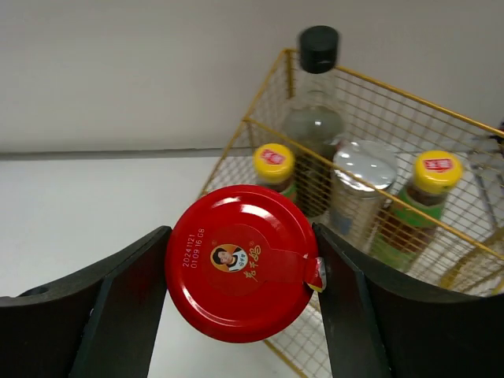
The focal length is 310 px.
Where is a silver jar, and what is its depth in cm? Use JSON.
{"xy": [356, 202], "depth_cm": 28.6}
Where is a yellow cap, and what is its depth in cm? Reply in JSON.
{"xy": [438, 172], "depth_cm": 22.4}
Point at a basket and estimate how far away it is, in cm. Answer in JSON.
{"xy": [462, 260], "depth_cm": 34.5}
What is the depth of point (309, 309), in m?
0.400
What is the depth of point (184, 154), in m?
0.579
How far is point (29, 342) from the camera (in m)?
0.055
